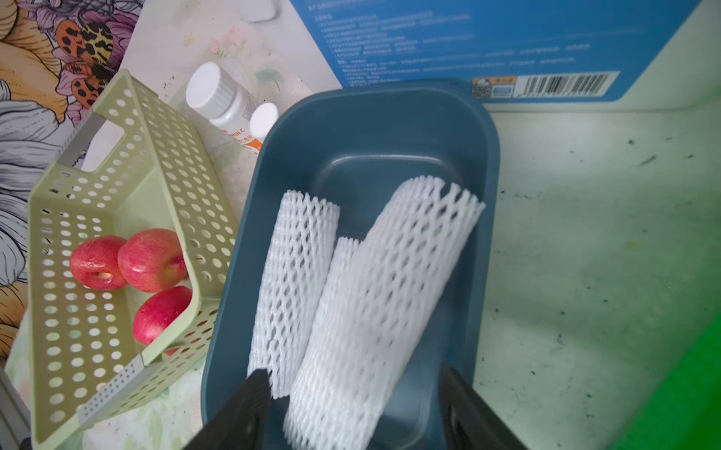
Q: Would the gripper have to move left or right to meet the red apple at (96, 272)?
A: left
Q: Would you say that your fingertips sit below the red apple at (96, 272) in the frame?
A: yes
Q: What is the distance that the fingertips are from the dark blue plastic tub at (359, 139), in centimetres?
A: 18.1
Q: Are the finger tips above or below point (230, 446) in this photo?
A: above
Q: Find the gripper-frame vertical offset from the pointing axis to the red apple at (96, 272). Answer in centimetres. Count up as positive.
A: -7.4
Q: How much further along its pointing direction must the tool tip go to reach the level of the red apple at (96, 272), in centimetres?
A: 17.1
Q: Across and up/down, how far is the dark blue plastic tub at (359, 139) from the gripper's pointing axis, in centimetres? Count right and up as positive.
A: (0.3, 5.9)
